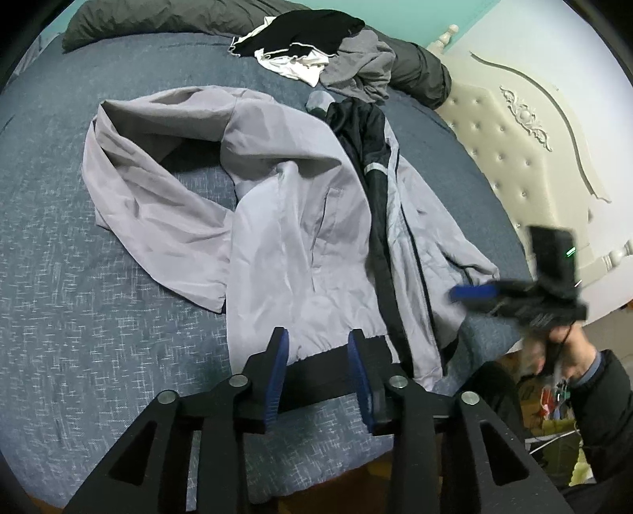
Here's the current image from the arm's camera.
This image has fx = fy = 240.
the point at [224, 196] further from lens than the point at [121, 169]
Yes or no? yes
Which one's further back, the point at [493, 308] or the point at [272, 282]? the point at [493, 308]
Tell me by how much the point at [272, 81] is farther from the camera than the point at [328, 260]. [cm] 16.9 cm
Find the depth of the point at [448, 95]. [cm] 87.9 cm
